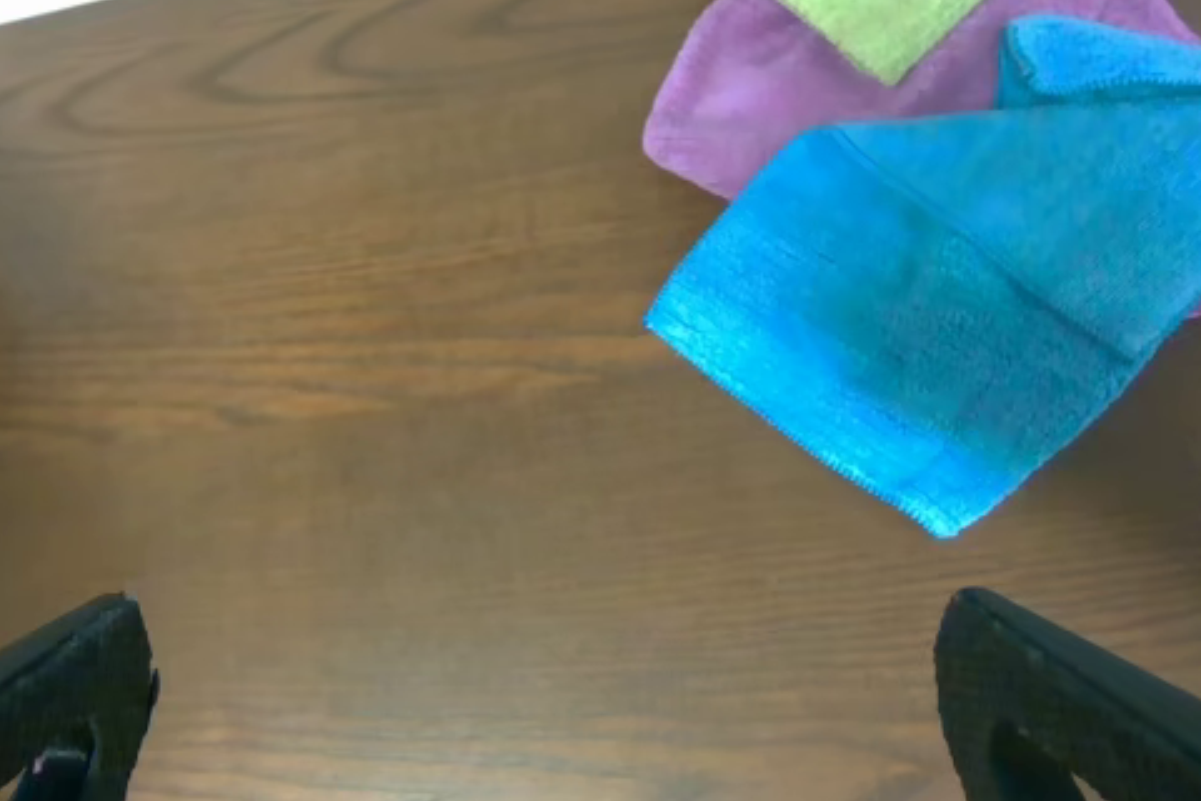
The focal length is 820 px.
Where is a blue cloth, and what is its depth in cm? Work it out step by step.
Location: (929, 296)
Endpoints: (786, 434), (1183, 46)
Size in the image = √((1183 - 786)² + (434 - 46)²) = 555 px
Actual size ≈ 23.9 cm
Distance from the camera = focal length × actual size / size in the image = 820 × 23.9 / 555 = 35.3 cm
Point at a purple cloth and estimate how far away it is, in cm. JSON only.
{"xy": [764, 83], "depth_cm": 42.2}
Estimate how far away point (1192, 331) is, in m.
0.349
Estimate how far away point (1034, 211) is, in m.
0.350
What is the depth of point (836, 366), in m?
0.367
